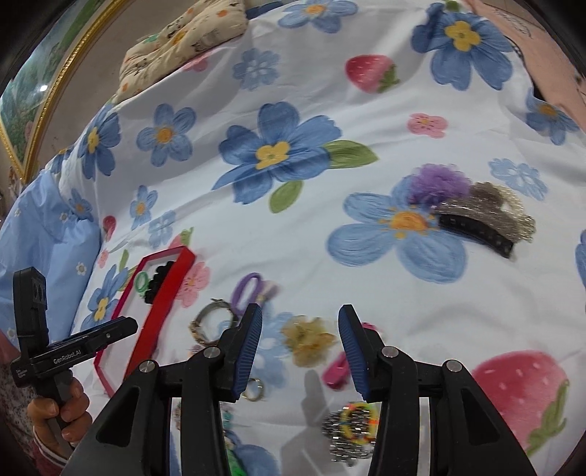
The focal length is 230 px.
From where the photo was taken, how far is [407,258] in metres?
0.188

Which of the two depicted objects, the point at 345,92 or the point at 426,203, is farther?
the point at 345,92

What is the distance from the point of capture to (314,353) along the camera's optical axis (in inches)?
6.85

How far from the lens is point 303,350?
175 millimetres

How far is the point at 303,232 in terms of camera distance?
273 millimetres

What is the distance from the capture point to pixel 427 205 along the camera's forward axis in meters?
0.224

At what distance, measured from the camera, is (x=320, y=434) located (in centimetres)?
13.0

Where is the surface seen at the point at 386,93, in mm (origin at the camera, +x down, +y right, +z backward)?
(-328, 186, -358)

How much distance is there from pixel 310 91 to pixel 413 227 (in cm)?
37.7

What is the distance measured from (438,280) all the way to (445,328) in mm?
42

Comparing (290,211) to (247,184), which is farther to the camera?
(247,184)

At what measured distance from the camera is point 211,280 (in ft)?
0.968

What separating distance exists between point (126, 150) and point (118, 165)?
0.064 meters

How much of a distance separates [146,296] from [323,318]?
31.6 centimetres

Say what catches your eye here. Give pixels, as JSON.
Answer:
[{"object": "multicoloured beaded bracelet", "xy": [357, 421]}, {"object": "small metal ring", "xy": [255, 392]}]

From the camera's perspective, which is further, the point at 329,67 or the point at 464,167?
the point at 329,67

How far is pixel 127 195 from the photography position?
1.784 feet

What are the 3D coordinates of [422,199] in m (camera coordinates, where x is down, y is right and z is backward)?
(-0.059, 0.141, -0.223)
